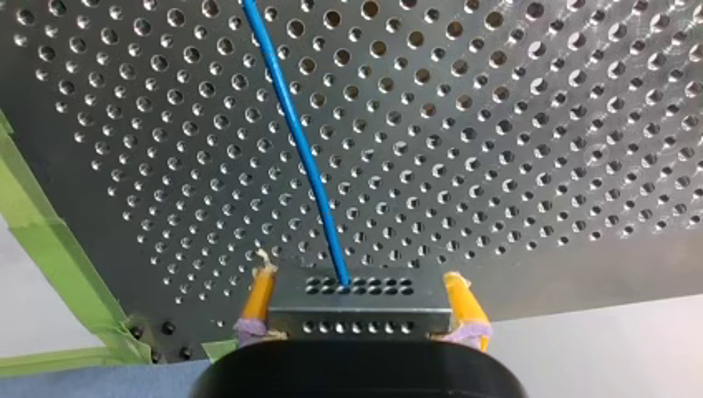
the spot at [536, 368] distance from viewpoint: 42 centimetres
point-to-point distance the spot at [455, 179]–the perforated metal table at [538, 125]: 6 centimetres
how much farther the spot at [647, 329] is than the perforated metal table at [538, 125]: 9 centimetres
